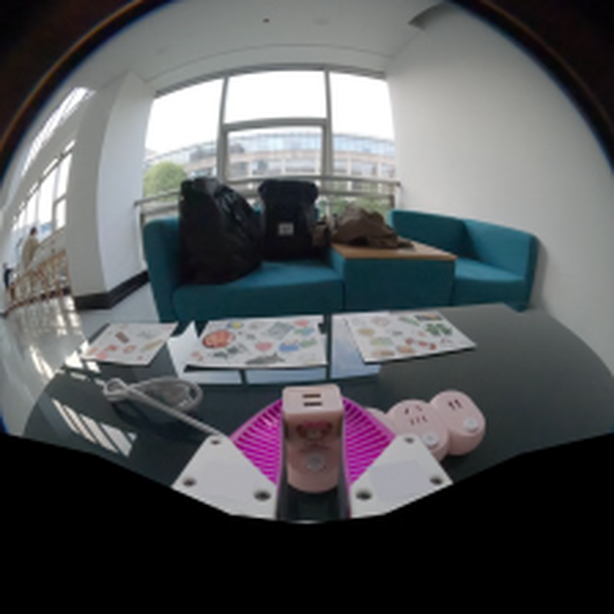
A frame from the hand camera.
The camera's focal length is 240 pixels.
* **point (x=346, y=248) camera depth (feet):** 2.8
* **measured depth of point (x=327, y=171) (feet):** 8.6
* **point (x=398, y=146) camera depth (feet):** 7.4
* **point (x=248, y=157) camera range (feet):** 8.3
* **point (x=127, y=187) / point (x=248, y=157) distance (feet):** 5.4
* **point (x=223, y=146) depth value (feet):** 7.9
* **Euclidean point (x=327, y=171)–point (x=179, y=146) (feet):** 6.8
